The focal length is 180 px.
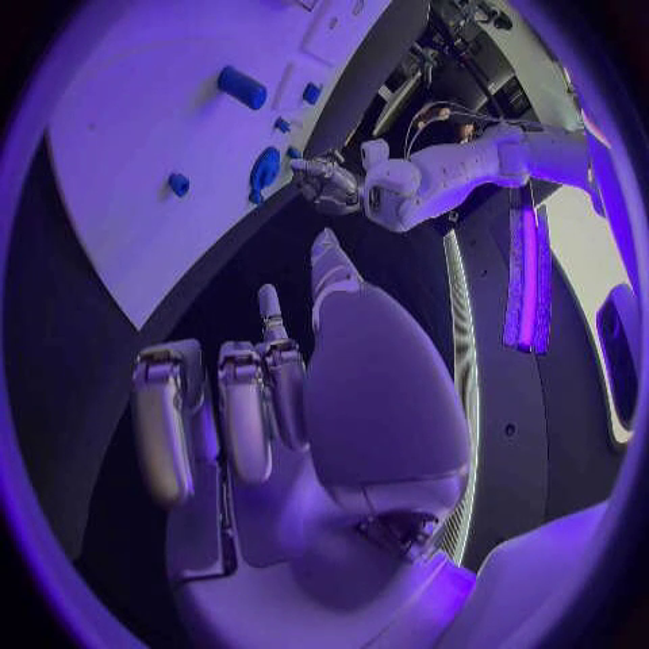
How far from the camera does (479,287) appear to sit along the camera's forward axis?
143.5cm

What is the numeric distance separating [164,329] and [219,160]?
0.760 ft

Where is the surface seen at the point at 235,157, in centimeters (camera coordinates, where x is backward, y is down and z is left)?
(-17.1, -16.1, 10.1)

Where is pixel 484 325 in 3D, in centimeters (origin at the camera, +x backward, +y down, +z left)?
(-125.2, 0.8, -149.1)

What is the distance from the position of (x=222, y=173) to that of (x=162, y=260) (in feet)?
0.347

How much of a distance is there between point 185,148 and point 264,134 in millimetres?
128

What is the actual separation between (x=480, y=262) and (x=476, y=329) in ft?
2.258

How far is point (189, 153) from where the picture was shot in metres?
0.106

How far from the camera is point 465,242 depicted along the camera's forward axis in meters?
1.809

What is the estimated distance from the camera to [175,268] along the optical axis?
188 millimetres

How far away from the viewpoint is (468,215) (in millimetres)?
1895

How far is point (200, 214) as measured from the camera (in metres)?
0.180

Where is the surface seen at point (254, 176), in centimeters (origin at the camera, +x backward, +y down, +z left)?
(-22.6, -17.5, 9.6)

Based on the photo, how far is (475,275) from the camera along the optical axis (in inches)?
60.30

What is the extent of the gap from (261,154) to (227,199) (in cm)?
7.2

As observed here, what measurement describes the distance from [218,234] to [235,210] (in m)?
0.042

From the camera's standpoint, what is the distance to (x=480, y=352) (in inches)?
47.31

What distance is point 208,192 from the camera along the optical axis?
169 millimetres
